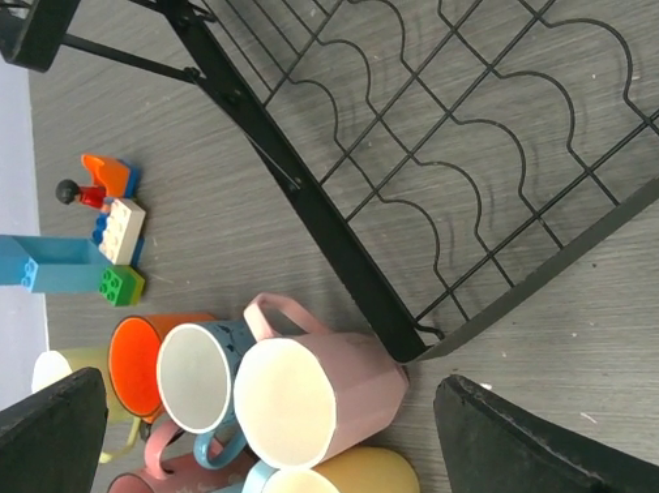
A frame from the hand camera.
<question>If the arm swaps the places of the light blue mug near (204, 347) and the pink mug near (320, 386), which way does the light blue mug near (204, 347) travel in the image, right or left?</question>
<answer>Right</answer>
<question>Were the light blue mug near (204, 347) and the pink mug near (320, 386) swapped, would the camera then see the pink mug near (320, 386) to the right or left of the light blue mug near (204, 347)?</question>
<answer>Left</answer>
